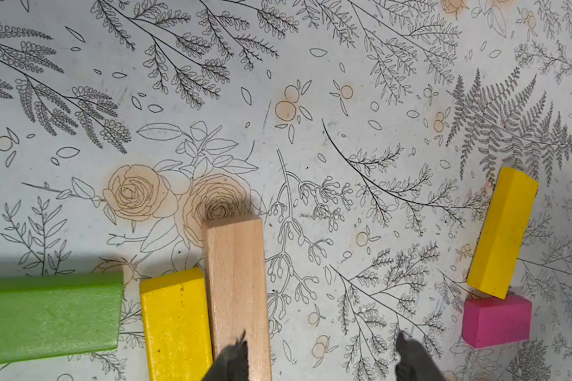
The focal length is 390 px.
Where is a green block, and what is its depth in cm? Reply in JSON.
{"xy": [19, 318], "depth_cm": 16.2}
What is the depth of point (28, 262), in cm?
17.5
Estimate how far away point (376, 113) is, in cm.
25.2
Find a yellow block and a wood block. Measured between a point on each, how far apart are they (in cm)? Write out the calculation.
Yellow block: pixel (516, 187), depth ~ 29.3 cm
Wood block: pixel (231, 237), depth ~ 20.0 cm
Offset in the image plane ~ 19.7 cm
Depth offset = 29.3 - 20.0 = 9.3 cm
Distance = sqrt(offset in the image plane**2 + depth offset**2) = sqrt(19.7**2 + 9.3**2) = 21.8 cm
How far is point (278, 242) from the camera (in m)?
0.227
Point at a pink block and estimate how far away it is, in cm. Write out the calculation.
Position in the image: (494, 320)
Edge pixels: (494, 297), (500, 344)
Span in the image = sqrt((500 - 494)**2 + (344 - 297)**2) = 47 px
Real span ~ 3.5 cm
Distance from the camera = focal length * real span / span in the image = 390 * 3.5 / 47 = 29.0 cm
